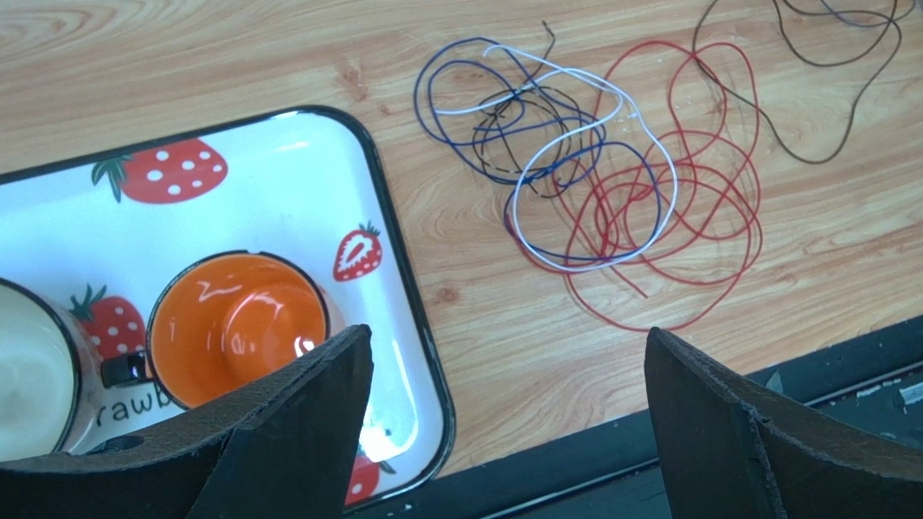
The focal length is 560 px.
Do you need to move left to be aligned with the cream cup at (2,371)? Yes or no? Yes.
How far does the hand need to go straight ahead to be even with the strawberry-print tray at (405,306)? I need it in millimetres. Close to 144 millimetres.
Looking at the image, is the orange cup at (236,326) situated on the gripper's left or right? Confirmed: left.
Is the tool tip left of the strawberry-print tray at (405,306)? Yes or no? No.
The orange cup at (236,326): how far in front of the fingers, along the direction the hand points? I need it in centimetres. 12 centimetres or so.
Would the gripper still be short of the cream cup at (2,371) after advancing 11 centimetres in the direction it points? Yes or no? No.
